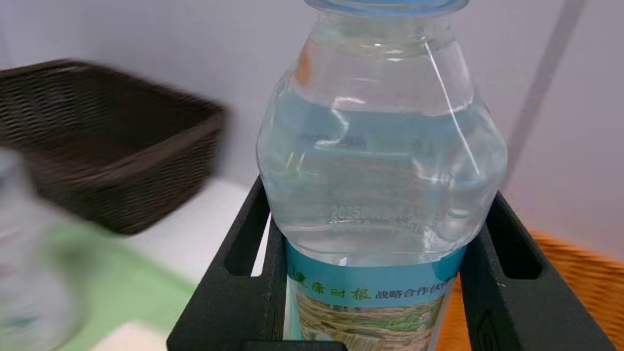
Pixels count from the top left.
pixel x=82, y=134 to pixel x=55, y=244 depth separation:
17.4 cm
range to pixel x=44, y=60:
58.2 cm
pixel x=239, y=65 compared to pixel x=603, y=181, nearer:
pixel x=603, y=181
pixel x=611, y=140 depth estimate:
28.1 cm
